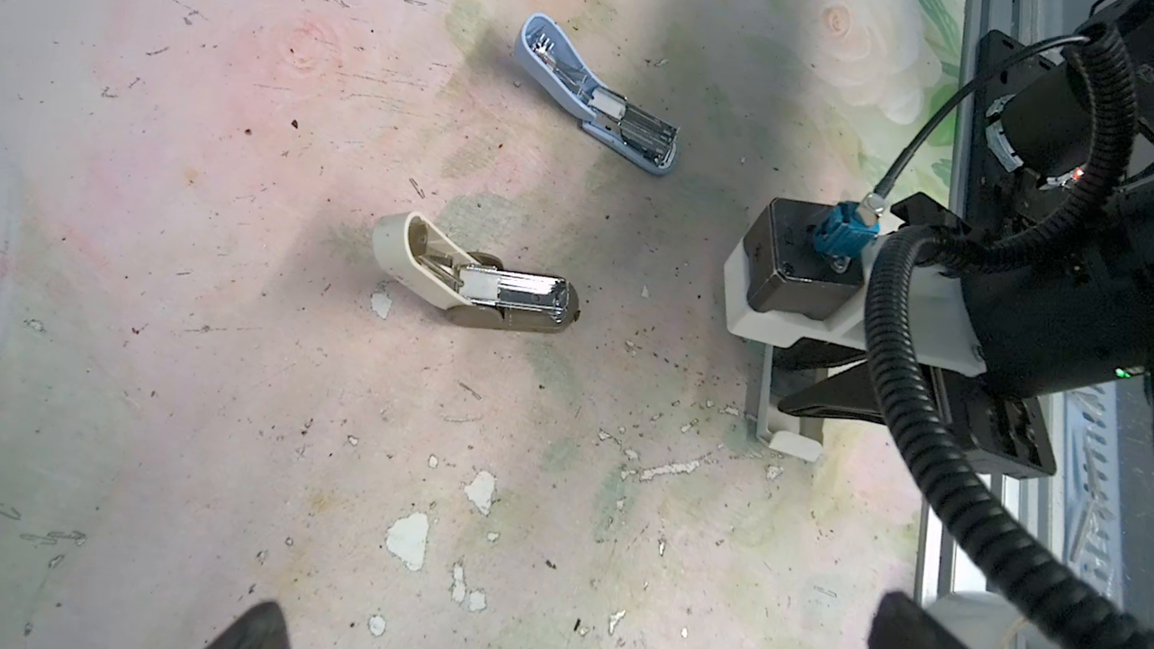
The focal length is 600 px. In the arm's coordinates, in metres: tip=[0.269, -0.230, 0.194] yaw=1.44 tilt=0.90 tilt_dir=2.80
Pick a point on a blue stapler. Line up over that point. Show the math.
Blue stapler: pixel (613, 121)
Spot straight below the gripper: (458, 581)
Error right in the image ~ 0.070 m
Error up in the image ~ 0.221 m
Image right, in the arm's axes = (cos(yaw), sin(yaw)) = (cos(1.44), sin(1.44)) = (0.130, 0.991)
Image up, in the arm's axes = (-sin(yaw), cos(yaw)) = (-0.991, 0.130)
Move = error right * image right + error up * image up = 0.070 * (0.130, 0.991) + 0.221 * (-0.991, 0.130) = (-0.210, 0.098) m
Goal = tip + move = (0.269, -0.230) + (-0.210, 0.098) = (0.059, -0.132) m
Distance to move = sqrt((-0.210)**2 + 0.098**2) = 0.232 m
Lined up before the move (within 0.02 m)? 0.232 >= 0.02, so no
